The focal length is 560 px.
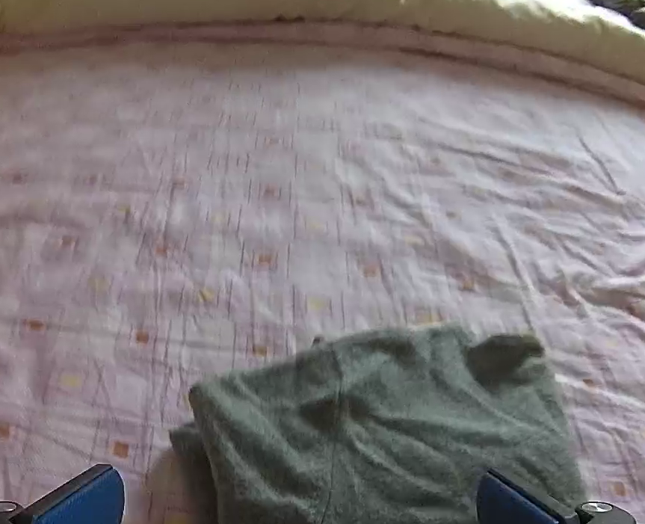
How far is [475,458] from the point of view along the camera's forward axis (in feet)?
0.894

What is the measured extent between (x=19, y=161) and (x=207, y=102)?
0.213m

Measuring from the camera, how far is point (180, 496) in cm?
28.1

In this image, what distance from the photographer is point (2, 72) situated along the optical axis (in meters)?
0.651

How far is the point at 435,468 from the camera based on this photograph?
268 millimetres

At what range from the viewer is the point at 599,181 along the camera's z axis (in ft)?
1.889

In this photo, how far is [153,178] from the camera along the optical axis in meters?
0.483

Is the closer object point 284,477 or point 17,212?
point 284,477

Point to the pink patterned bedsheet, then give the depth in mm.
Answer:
(159, 220), 442 mm

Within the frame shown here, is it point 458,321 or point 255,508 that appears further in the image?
point 458,321

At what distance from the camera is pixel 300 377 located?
312 mm

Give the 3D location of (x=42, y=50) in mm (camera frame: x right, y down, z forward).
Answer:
(-401, -325, 704)

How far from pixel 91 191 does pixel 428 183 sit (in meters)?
0.308

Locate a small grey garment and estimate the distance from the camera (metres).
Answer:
(376, 474), 0.265 metres

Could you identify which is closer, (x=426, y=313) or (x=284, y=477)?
(x=284, y=477)

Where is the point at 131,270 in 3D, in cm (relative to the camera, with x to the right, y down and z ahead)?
(-14.2, 0.4, 40.0)

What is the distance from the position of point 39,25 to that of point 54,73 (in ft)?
0.421

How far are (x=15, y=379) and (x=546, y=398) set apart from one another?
13.50 inches

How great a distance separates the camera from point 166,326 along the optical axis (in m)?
0.367
